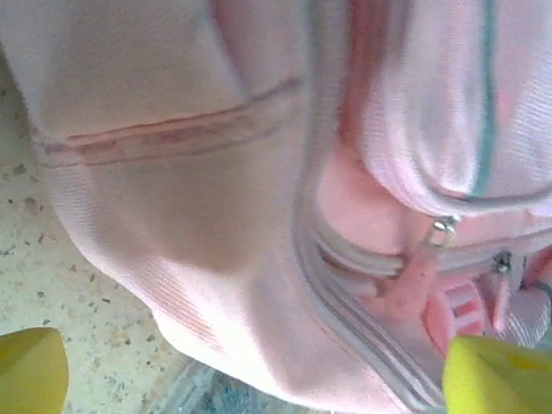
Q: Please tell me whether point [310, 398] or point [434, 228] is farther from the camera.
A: Farther: point [434, 228]
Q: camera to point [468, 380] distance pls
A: Point [468, 380] sits about 8.8 centimeters away.
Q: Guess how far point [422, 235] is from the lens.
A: 18.5 centimeters or so.
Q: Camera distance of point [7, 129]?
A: Roughly 12.4 centimeters.
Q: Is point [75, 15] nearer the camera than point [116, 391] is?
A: Yes
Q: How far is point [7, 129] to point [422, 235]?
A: Best guess: 13.7 centimeters.
